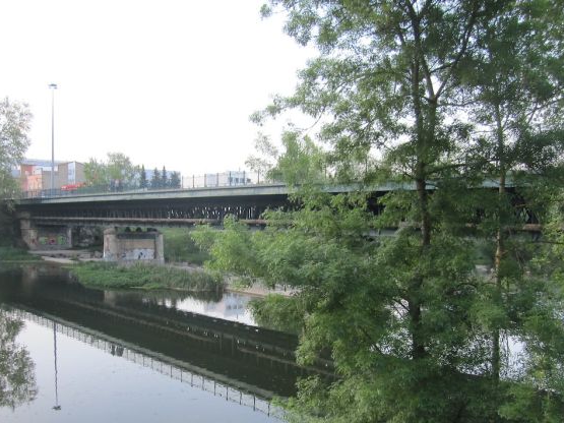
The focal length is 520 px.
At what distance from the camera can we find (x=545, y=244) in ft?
39.1

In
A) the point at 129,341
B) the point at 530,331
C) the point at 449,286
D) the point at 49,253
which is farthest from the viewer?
the point at 49,253

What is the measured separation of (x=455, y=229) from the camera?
9.39 meters

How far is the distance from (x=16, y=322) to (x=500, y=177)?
88.7 ft

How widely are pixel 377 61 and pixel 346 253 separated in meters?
3.72

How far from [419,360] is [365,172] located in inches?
143

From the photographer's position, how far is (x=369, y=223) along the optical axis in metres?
10.2

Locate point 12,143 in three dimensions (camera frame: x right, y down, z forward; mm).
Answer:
(-29575, -7420, 55512)

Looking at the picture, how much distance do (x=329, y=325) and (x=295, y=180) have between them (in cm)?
407

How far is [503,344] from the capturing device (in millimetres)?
9792

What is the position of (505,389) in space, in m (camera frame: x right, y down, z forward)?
(3.54, 2.83, 8.30)

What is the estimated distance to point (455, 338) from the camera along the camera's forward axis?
27.8ft

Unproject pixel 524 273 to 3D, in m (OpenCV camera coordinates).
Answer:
(4.49, 1.14, 9.71)

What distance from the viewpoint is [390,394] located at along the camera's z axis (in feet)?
28.1

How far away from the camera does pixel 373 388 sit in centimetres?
863

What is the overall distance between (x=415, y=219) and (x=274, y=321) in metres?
3.33

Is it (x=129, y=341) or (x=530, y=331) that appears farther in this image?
(x=129, y=341)

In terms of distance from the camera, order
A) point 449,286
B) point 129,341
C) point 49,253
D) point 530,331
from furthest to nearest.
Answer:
1. point 49,253
2. point 129,341
3. point 449,286
4. point 530,331

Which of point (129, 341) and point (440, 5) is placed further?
point (129, 341)

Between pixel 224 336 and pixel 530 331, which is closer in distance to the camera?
pixel 530 331

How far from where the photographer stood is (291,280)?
7.99m

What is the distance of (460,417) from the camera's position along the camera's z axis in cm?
885

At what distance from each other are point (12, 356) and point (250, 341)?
10416 mm
